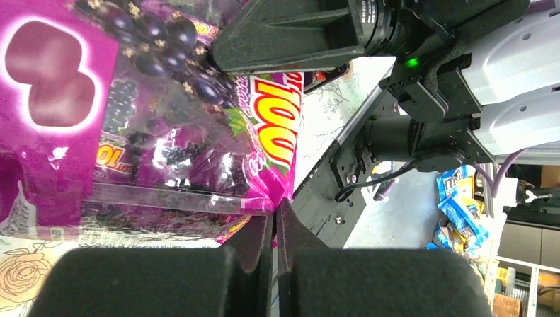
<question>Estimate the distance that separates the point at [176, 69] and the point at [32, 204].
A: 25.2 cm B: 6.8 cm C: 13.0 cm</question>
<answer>B: 6.8 cm</answer>
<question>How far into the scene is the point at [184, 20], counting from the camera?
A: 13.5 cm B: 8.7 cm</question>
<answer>A: 13.5 cm</answer>
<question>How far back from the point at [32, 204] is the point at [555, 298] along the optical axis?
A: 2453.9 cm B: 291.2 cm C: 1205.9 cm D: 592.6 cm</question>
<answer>B: 291.2 cm</answer>
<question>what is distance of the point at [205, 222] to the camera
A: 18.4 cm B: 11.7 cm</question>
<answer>B: 11.7 cm</answer>
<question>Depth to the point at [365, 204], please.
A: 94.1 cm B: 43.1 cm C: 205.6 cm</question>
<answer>B: 43.1 cm</answer>
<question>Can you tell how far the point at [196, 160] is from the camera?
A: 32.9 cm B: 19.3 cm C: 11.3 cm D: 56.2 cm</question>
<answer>C: 11.3 cm</answer>
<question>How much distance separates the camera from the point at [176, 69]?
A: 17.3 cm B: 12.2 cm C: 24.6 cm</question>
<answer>B: 12.2 cm</answer>
